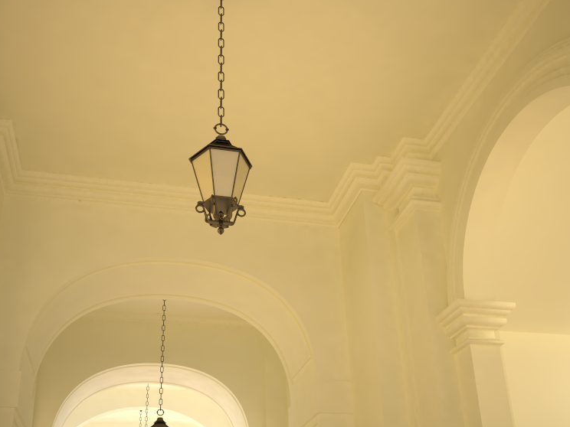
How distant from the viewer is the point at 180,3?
6600 millimetres

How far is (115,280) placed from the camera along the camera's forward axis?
9163 mm

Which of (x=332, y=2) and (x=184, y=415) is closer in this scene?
(x=332, y=2)

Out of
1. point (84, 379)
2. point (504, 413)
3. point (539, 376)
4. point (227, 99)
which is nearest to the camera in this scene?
point (504, 413)

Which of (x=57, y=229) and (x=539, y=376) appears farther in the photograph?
(x=539, y=376)

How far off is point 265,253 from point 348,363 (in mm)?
1887

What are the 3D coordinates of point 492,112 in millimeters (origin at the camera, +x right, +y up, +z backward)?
(2116, 1024, -6982)

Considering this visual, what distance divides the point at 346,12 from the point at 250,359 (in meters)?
8.10

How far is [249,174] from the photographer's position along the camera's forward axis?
9036 mm

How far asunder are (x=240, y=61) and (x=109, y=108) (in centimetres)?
166

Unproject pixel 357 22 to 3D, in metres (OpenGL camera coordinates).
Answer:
(0.71, 1.84, -6.85)

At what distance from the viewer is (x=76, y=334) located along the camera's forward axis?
1258 cm

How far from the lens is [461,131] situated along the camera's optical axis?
777 centimetres

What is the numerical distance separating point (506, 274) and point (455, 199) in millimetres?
5174

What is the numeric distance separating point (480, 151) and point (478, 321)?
1781mm

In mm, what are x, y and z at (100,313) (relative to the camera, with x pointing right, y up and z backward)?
(-3520, -1913, -12819)

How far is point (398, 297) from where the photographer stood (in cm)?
810

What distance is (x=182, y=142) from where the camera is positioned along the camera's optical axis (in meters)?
8.40

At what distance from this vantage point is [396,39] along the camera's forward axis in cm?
705

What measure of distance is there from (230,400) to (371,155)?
6.54 meters

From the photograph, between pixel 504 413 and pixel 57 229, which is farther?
pixel 57 229

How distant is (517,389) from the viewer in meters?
14.2

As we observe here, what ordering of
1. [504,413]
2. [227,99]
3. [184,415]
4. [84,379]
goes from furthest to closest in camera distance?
[184,415] > [84,379] > [227,99] > [504,413]
